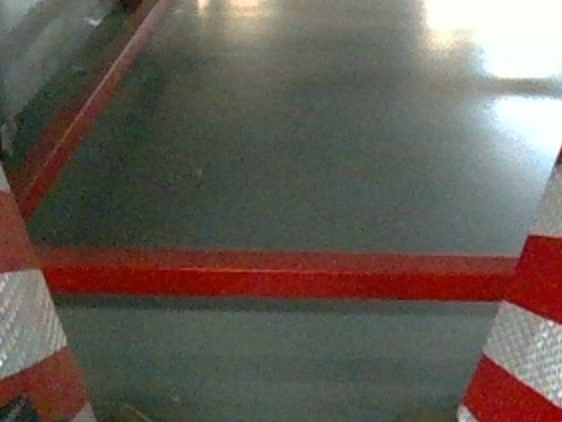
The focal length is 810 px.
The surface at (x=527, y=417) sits 60.0 centimeters from the camera.
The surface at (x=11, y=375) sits 52.2 centimeters from the camera.
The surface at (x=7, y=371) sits 51.5 centimeters from the camera.
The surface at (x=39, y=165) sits 111.1 centimeters from the camera.
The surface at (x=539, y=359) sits 58.9 centimeters from the camera.
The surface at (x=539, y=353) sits 59.0 centimeters from the camera.
